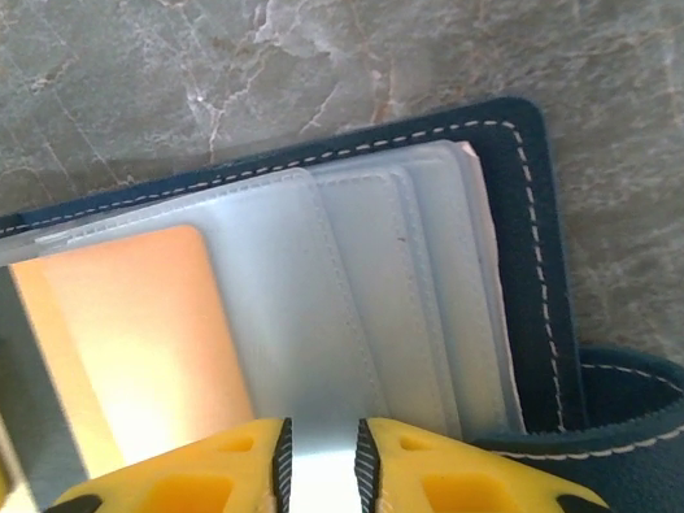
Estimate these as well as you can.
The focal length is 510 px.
- camera to point (144, 495) distance pls
(a) 6.4 centimetres (b) 3.0 centimetres
- (a) 6.4 centimetres
- How far is point (231, 496) from where the picture was taken?
(a) 6.3 centimetres (b) 1.8 centimetres (c) 1.0 centimetres (d) 3.4 centimetres
- (a) 6.3 centimetres
- what depth is point (473, 400) at
(a) 3.8 centimetres (b) 16.3 centimetres (c) 1.9 centimetres (d) 7.9 centimetres
- (d) 7.9 centimetres
- is the camera less than 10 centimetres away from point (593, 64)
(a) No (b) Yes
- (b) Yes
- Give me the range from the camera to point (112, 57).
(a) 9.0 centimetres (b) 17.7 centimetres
- (a) 9.0 centimetres
